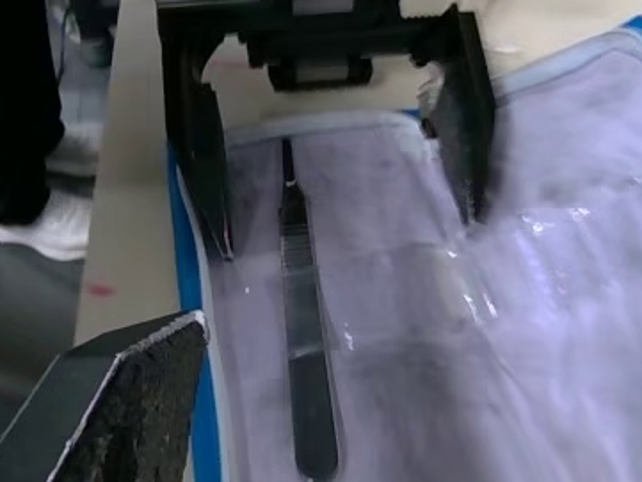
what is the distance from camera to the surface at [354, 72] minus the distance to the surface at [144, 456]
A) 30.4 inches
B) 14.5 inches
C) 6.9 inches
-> C) 6.9 inches
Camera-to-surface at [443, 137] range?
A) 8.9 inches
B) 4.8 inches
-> A) 8.9 inches
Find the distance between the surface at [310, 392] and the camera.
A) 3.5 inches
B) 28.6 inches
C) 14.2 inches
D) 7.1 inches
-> D) 7.1 inches
